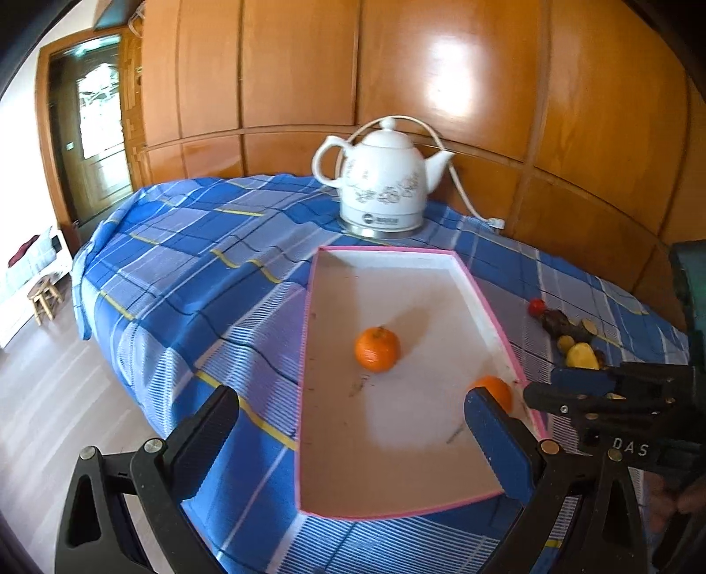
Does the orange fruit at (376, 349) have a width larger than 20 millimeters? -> Yep.
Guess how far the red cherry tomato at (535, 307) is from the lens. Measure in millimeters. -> ~298 millimeters.
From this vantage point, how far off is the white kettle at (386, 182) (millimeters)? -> ~368 millimeters.
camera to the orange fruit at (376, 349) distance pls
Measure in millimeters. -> ~214 millimeters.
